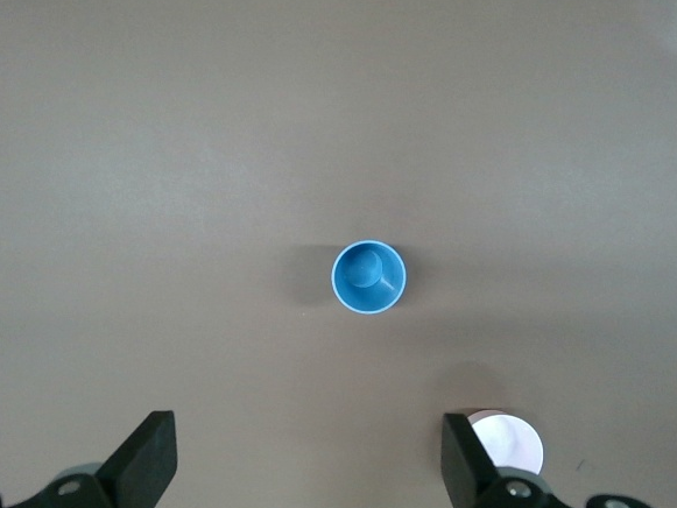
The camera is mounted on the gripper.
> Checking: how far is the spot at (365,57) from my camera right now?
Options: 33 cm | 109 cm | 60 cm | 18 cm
60 cm
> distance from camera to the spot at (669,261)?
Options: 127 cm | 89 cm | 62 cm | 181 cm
62 cm
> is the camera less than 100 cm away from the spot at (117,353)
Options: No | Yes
Yes
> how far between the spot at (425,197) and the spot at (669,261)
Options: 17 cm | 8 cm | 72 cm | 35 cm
35 cm
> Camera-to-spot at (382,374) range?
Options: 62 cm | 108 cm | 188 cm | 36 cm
62 cm
